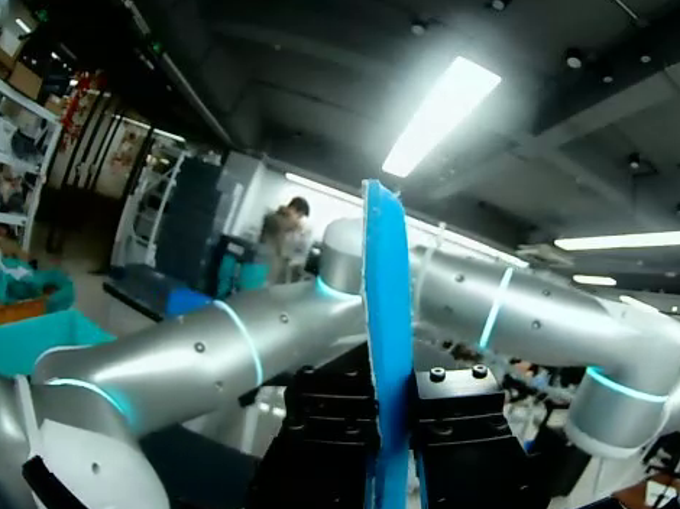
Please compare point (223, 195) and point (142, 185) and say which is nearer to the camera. point (223, 195)
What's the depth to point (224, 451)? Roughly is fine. 2 feet
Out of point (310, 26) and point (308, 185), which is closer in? point (310, 26)
